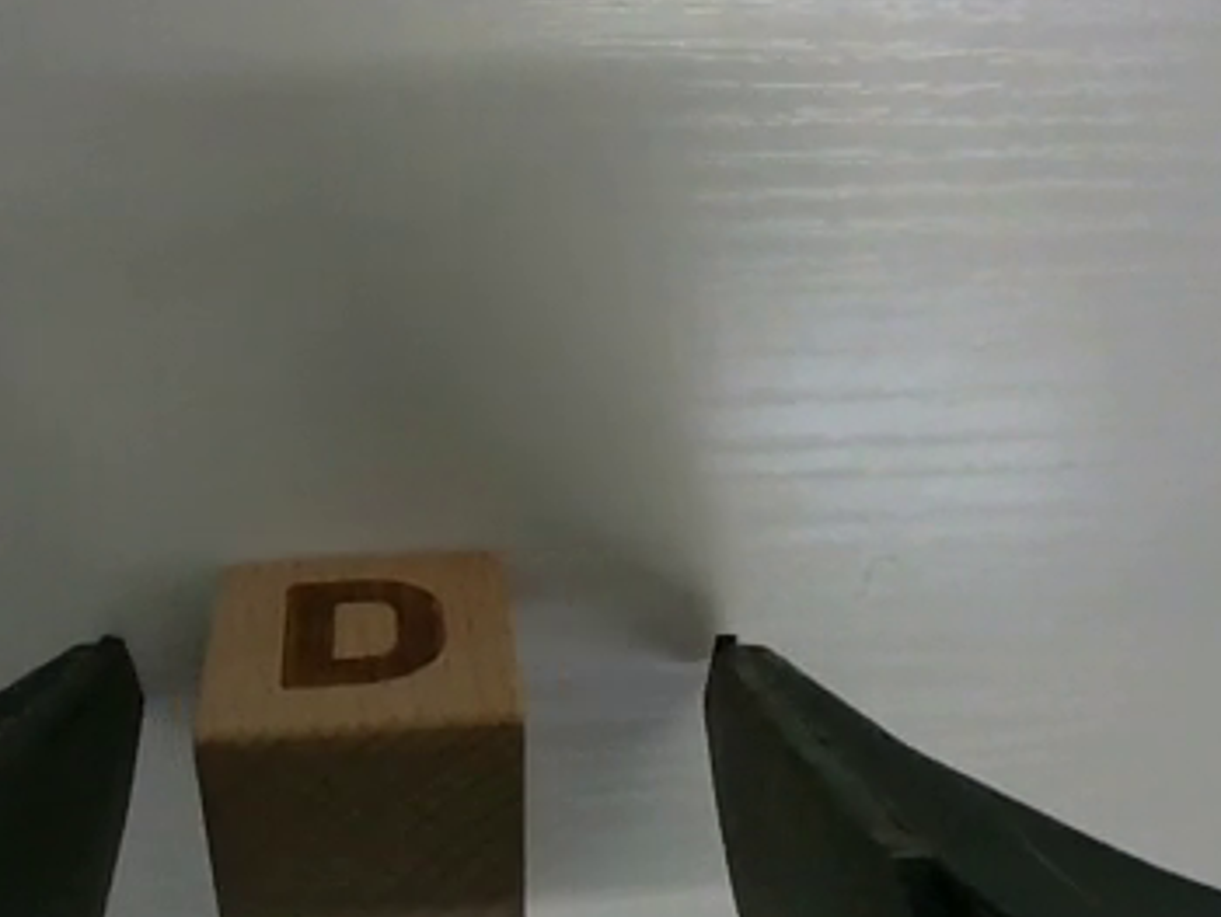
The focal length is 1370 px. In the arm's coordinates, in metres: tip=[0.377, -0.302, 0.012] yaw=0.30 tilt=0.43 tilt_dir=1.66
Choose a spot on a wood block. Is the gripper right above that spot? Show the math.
Wood block: pixel (364, 688)
Where the gripper would land: (411, 666)
Gap right in the image: about -0.006 m
Gap up in the image: about 0.012 m
Image right, in the arm's axes = (cos(yaw), sin(yaw)) = (cos(0.30), sin(0.30)) = (0.955, 0.296)
Image up, in the arm's axes = (-sin(yaw), cos(yaw)) = (-0.296, 0.955)
Move = gap right * image right + gap up * image up = -0.006 * (0.955, 0.296) + 0.012 * (-0.296, 0.955) = (-0.009, 0.010) m
Goal = tip + move = (0.377, -0.302) + (-0.009, 0.010) = (0.368, -0.292) m
Distance to move = sqrt((-0.009)^2 + 0.010^2) = 0.013 m
Lined up (within 0.02 m)? 0.013 < 0.02, so yes
